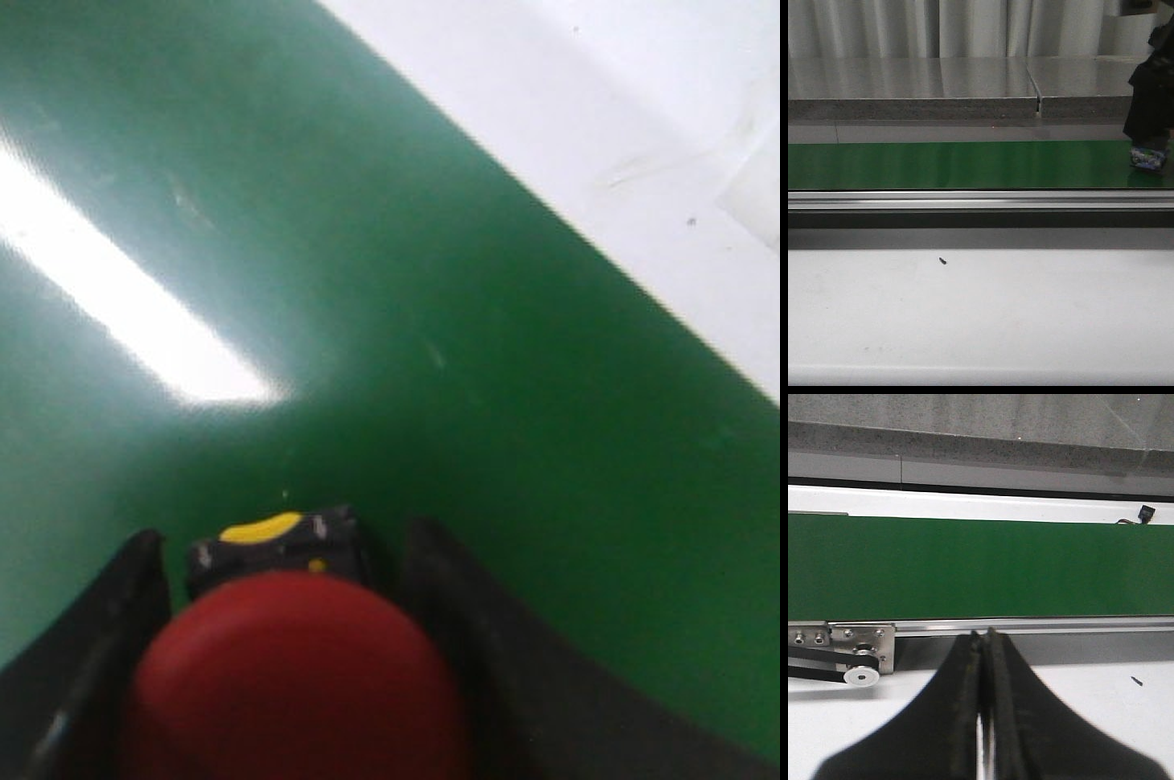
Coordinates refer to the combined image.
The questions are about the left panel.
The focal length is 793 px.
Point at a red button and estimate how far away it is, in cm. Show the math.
Position in the image: (299, 683)
Edges: (135, 675), (449, 675)
Span in the image = 449 - 135 = 314 px
True span ≈ 3.5 cm
Depth = focal length · true span / span in the image = 793 · 3.5 / 314 = 8.8 cm
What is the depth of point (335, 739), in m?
0.085
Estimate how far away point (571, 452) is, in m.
0.167
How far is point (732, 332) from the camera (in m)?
0.239
